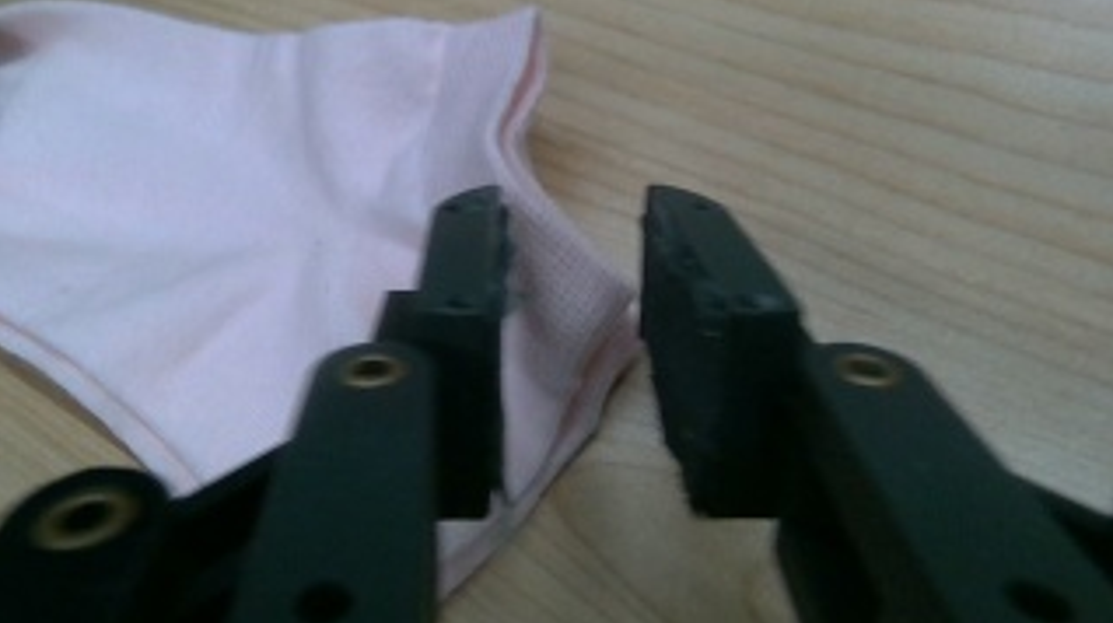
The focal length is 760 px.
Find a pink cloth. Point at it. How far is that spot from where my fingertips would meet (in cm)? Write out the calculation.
Where the fingertips would meet: pixel (573, 253), depth ≈ 11.2 cm
Pink cloth: pixel (173, 232), depth ≈ 15.2 cm
Ahead = object depth − fingertip depth = 15.2 − 11.2 = 4.0 cm
Right of the fingertips ≈ -7.7 cm
Down from the fingertips ≈ -0.2 cm
Distance = √(ahead² + right² + down²) = √(4.0² + (-7.7)² + (-0.2)²) = 8.7 cm
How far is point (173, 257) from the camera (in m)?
0.14
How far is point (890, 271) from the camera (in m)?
0.12
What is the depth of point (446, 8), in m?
0.17
